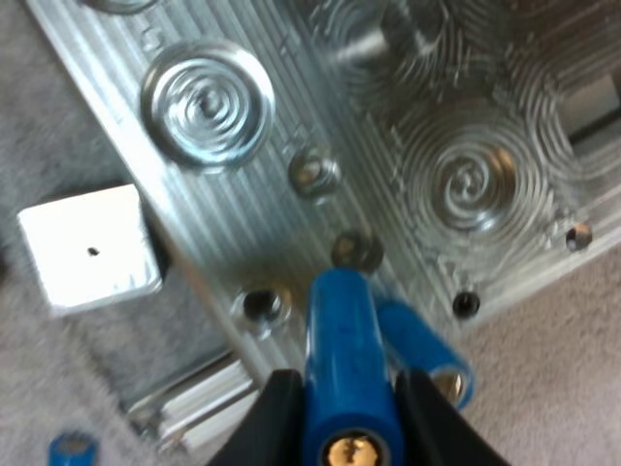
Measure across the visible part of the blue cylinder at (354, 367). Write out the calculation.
True size ≈ 1.5 cm
Opposite edges: (306, 367), (386, 367)
Size in pixels = 386 − 306 = 80 px
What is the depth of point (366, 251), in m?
0.201
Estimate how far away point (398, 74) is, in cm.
19.1
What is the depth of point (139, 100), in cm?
18.0
